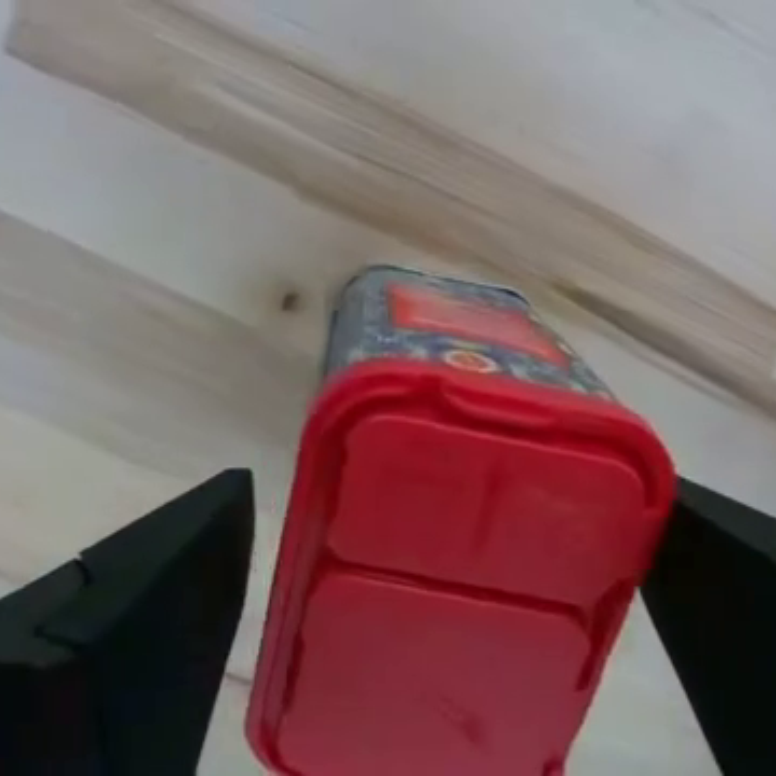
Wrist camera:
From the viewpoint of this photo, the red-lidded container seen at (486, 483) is 0.09 metres away.
